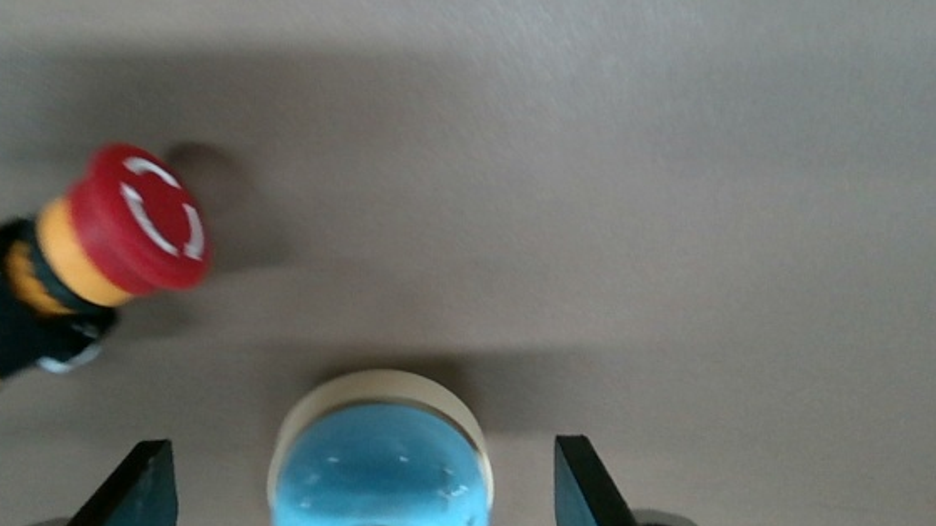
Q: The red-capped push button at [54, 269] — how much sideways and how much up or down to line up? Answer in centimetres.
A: left: 7.0 centimeters and up: 4.9 centimeters
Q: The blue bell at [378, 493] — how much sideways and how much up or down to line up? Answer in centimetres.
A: right: 0.4 centimeters and down: 0.6 centimeters
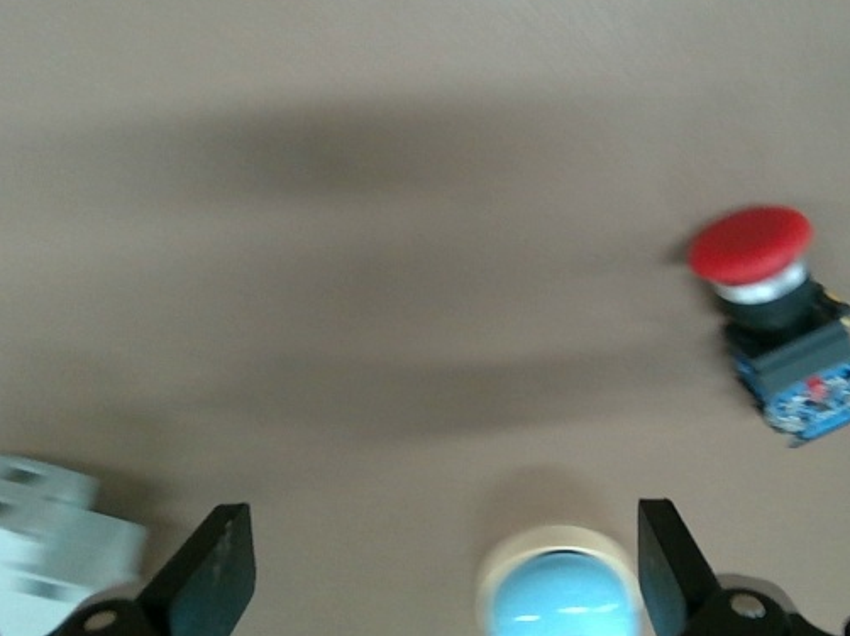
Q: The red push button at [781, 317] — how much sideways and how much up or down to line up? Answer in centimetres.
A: right: 10.5 centimeters and up: 4.1 centimeters
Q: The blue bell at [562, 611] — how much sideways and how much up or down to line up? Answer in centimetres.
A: right: 3.9 centimeters and down: 7.3 centimeters
